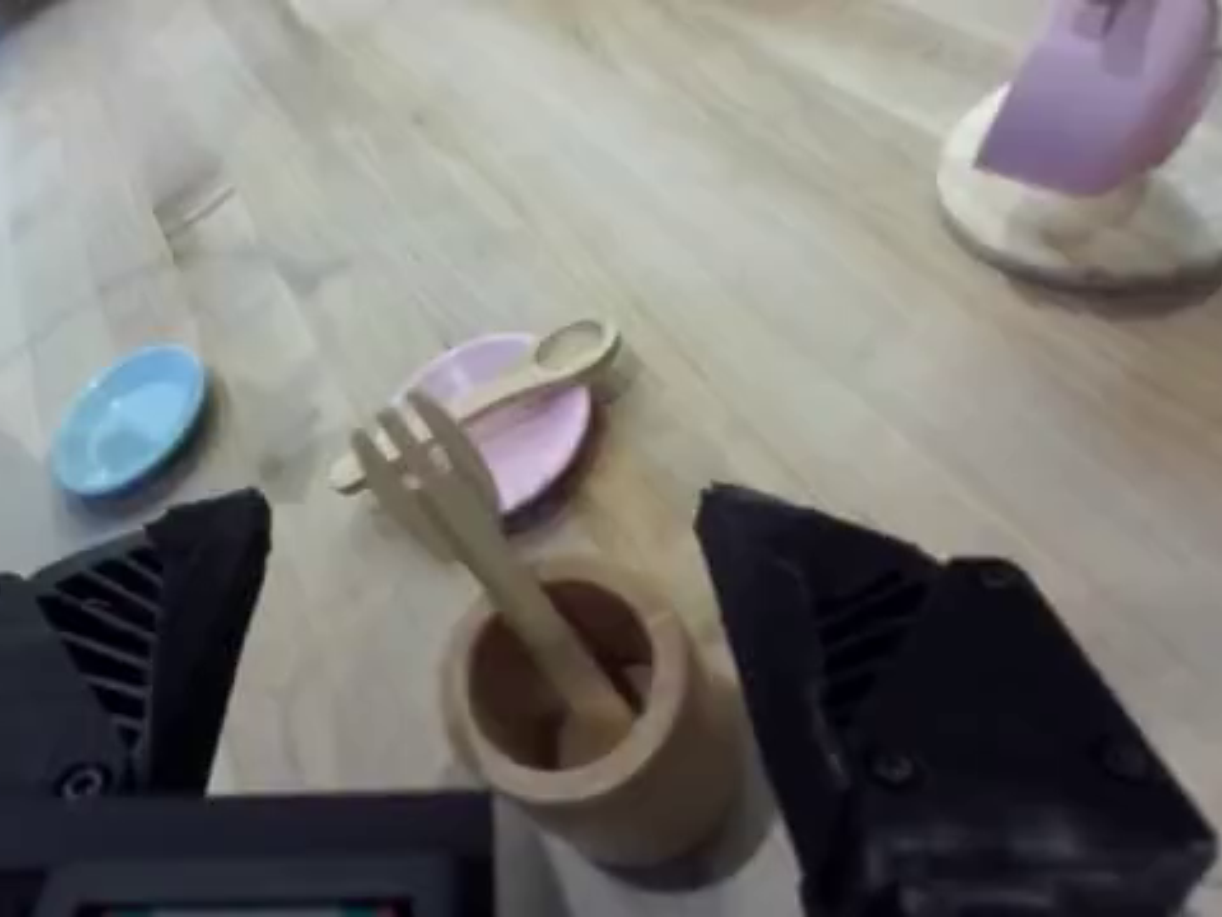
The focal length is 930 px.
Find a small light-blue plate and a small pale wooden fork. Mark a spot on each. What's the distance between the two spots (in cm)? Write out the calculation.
Small light-blue plate: pixel (126, 419), depth ~ 41.3 cm
Small pale wooden fork: pixel (474, 541), depth ~ 21.6 cm
Difference across the image ~ 15.9 cm
Depth difference = 41.3 - 21.6 = 19.7 cm
Total distance = sqrt(difference across the image**2 + depth difference**2) = sqrt(15.9**2 + 19.7**2) = 25.3 cm
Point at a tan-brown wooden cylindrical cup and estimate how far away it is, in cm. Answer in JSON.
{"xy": [653, 785], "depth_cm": 19.3}
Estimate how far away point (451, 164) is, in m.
0.434
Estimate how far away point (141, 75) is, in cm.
64.7
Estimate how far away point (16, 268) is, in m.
0.549
